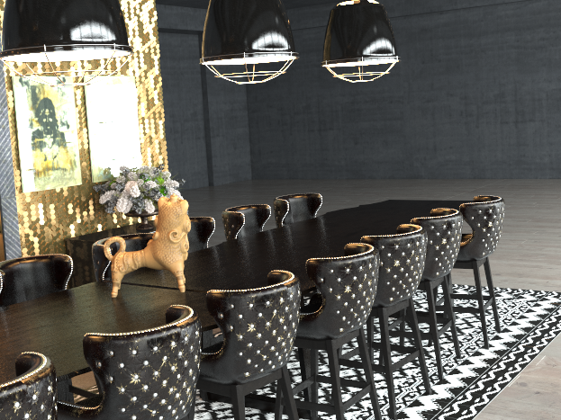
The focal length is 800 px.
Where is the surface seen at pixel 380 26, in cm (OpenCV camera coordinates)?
(74, -136, 589)

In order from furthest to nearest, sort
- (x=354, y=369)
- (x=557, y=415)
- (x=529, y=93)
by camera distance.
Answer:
1. (x=529, y=93)
2. (x=354, y=369)
3. (x=557, y=415)

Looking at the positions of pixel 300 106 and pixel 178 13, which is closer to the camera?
pixel 178 13

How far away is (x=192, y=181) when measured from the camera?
19788 millimetres

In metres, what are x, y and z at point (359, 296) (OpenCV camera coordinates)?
(0.41, 0.44, 4.11)

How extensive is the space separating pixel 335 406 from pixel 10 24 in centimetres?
246

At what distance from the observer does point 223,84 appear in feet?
67.2

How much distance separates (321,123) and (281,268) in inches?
615

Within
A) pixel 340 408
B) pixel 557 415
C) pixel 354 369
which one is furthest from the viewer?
pixel 354 369

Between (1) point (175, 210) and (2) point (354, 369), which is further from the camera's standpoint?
(2) point (354, 369)

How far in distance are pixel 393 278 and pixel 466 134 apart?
14.0 metres

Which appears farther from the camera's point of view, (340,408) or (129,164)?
(129,164)

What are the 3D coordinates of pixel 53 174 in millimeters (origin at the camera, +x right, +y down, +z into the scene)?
(-2174, -346, 7630)

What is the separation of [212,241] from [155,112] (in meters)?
3.20

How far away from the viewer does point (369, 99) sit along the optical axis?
63.3ft

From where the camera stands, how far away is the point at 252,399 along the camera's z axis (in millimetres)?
5031

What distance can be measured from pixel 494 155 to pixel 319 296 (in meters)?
14.1

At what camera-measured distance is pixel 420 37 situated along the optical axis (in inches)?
722

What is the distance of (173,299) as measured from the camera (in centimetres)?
413

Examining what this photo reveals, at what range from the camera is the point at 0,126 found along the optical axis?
6845 mm

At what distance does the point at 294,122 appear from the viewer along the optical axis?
20.6 m

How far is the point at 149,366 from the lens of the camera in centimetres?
289

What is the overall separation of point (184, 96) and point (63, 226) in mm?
12031
